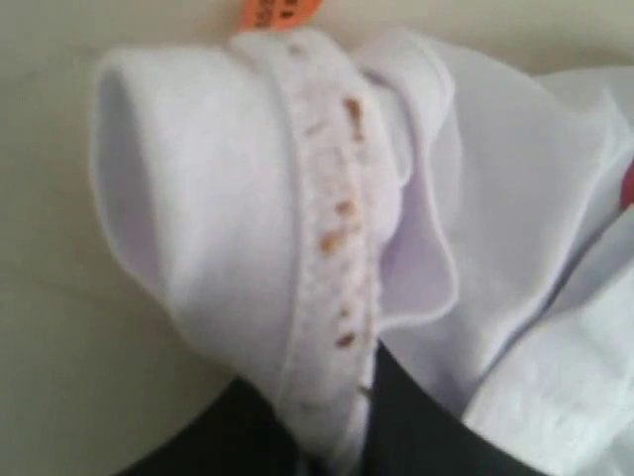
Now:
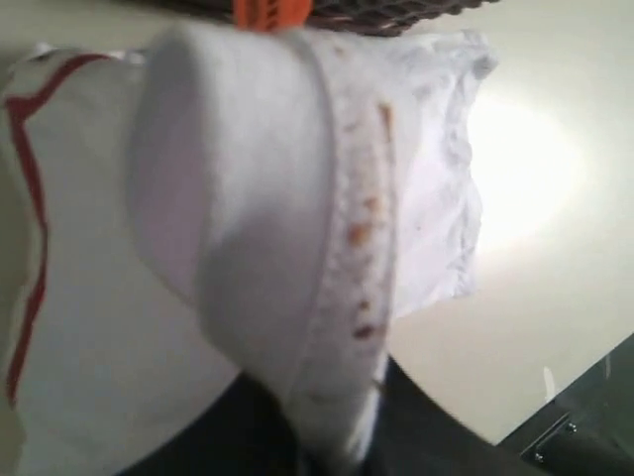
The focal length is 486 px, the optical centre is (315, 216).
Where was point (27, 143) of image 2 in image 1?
out of view
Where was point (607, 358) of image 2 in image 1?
out of view
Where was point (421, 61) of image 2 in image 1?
out of view
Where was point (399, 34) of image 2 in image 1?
out of view
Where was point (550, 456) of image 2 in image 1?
out of view
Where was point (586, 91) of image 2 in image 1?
out of view
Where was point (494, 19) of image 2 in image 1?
out of view
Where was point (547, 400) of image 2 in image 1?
out of view
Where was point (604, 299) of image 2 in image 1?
out of view
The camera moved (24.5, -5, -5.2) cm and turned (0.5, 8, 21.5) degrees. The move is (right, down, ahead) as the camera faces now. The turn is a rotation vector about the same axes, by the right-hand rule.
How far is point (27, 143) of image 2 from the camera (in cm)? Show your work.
In image 1: out of view, so can't triangulate
Depth by eye ~ 25.4 cm
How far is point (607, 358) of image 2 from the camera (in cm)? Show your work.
In image 1: out of view, so can't triangulate
Depth by eye ~ 63.4 cm
